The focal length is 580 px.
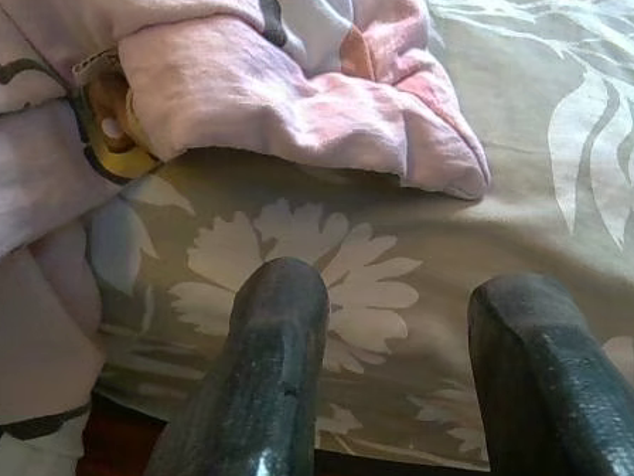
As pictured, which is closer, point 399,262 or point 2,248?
point 2,248

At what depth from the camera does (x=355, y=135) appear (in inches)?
8.10

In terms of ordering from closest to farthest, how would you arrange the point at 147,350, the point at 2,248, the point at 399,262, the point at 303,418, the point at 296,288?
1. the point at 303,418
2. the point at 296,288
3. the point at 2,248
4. the point at 399,262
5. the point at 147,350

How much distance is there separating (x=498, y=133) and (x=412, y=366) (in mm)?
110

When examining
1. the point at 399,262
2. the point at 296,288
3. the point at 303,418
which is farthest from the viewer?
the point at 399,262

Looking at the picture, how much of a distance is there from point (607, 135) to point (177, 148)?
7.25 inches

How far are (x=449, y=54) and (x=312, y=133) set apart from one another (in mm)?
111

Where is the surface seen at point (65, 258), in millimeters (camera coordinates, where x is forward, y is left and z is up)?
(248, 106, -9)

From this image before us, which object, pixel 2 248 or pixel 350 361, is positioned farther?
pixel 350 361

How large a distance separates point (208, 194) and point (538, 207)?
0.14 meters

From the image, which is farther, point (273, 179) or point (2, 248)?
point (273, 179)

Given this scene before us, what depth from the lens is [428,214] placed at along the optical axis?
0.24 meters

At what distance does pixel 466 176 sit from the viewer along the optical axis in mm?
232

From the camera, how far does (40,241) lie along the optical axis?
23.5 centimetres

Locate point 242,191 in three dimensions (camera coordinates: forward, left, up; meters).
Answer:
(0.252, 0.032, 0.020)

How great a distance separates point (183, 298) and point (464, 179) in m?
0.14

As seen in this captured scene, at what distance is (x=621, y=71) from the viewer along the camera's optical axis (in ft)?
0.88

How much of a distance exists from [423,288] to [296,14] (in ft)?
0.39

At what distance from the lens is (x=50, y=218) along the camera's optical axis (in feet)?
0.74

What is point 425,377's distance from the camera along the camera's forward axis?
0.840 feet

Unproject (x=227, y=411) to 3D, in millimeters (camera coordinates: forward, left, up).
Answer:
(60, 10, -18)

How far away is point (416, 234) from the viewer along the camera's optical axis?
0.24 metres

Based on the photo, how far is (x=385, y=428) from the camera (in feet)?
1.14
